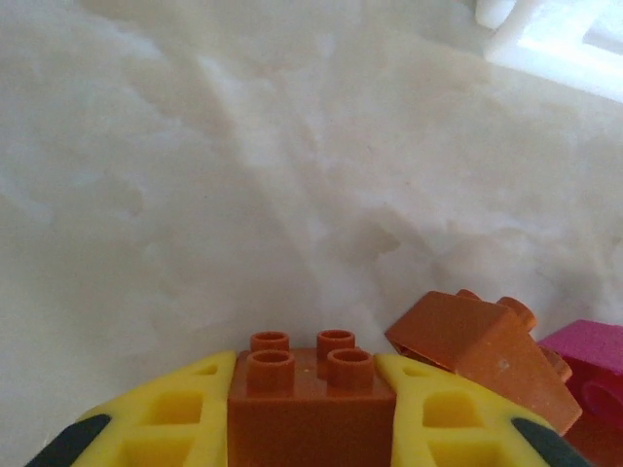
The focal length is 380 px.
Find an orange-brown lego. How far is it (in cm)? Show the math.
Location: (306, 408)
Edge pixels: (229, 398), (394, 398)
Apparent size = 394 - 229 = 165 px
Actual size ≈ 3.0 cm
Depth = focal length × actual size / apparent size = 380 × 3.0 / 165 = 6.9 cm
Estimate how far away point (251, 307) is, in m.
0.100
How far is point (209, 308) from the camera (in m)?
0.097
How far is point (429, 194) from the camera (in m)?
0.112
